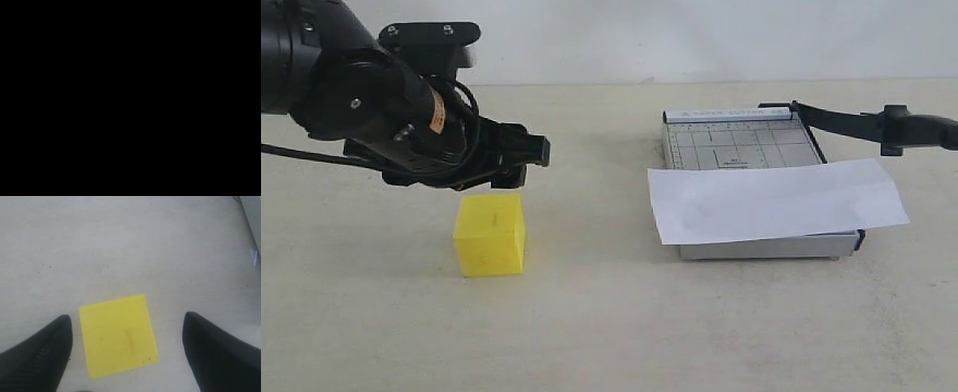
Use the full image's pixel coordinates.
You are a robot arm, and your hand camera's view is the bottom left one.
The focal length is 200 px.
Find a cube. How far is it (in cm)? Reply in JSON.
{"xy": [118, 335], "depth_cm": 16.6}
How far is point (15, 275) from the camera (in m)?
0.238
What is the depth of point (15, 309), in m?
0.227
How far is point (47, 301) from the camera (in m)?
0.232
